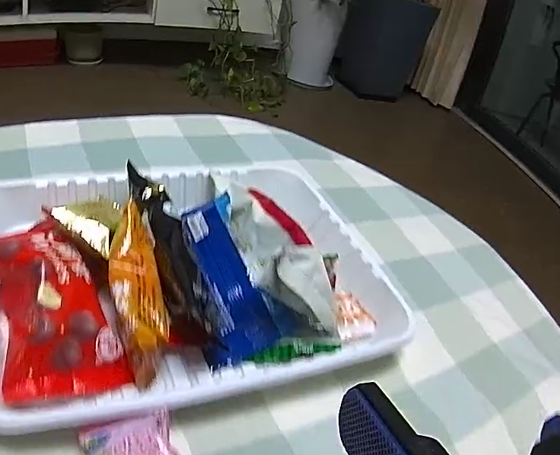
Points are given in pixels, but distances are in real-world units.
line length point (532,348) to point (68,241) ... 15.3 in
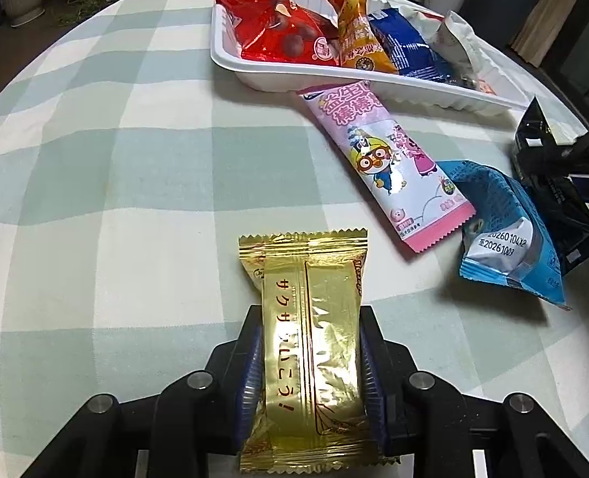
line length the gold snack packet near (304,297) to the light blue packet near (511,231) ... 3.8 in
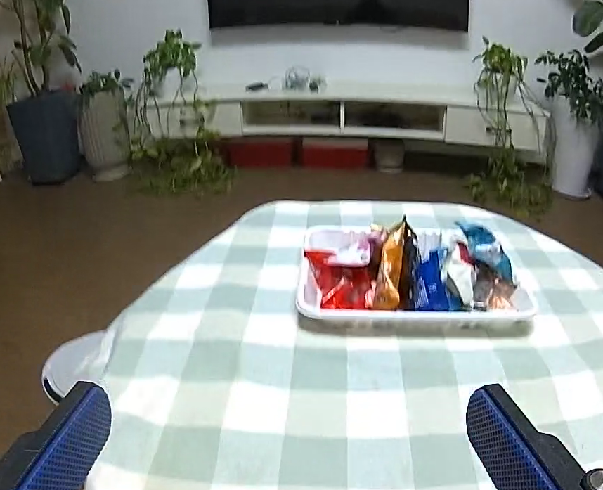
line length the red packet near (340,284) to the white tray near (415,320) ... 3.7 in
